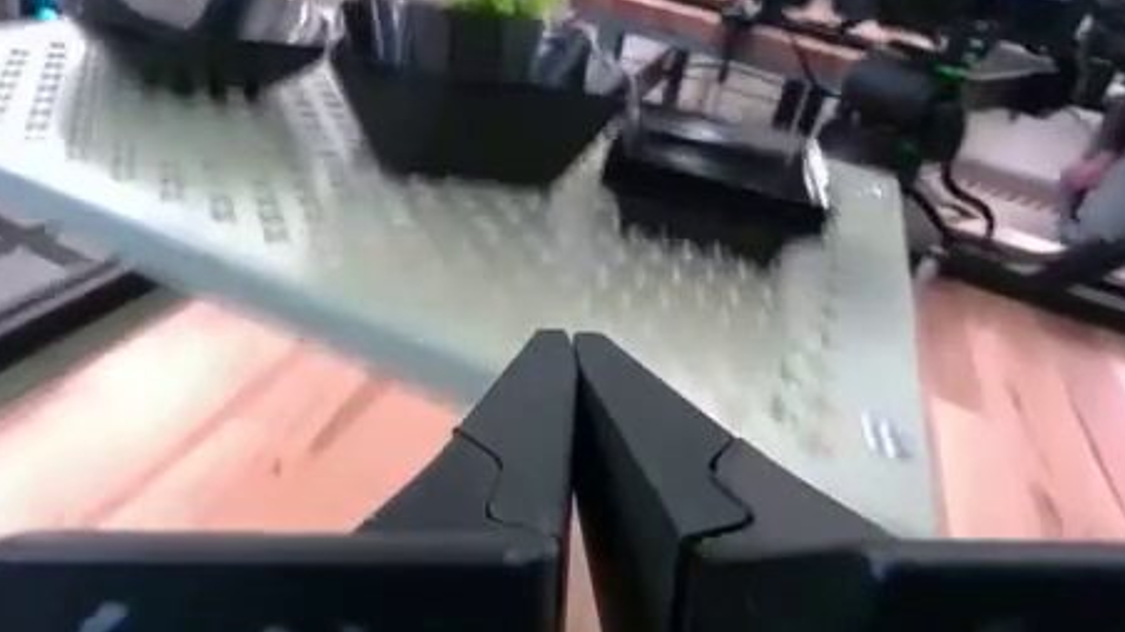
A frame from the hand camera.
Question: the bowl at (484, 93), width
Give it in cm.
Answer: approx. 8.3 cm

